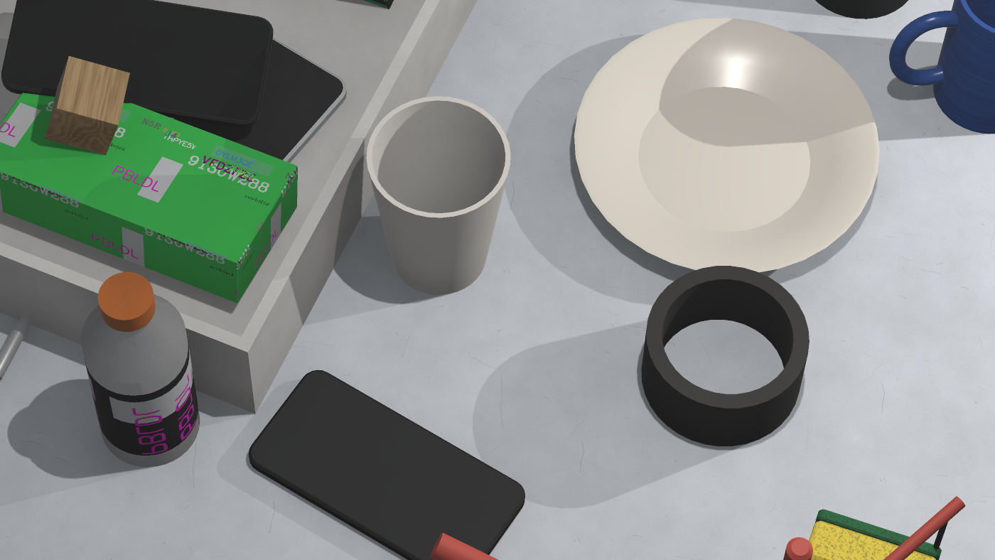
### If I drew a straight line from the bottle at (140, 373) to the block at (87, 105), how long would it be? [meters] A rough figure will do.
The distance separating the bottle at (140, 373) and the block at (87, 105) is roughly 0.2 m.

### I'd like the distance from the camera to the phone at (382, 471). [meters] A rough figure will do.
Along the camera's viewing axis, the phone at (382, 471) is 1.7 m out.

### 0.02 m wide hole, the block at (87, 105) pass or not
No.

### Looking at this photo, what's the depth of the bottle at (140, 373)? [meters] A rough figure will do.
The bottle at (140, 373) appears at a camera distance of 1.6 m.

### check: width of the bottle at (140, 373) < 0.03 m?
No.

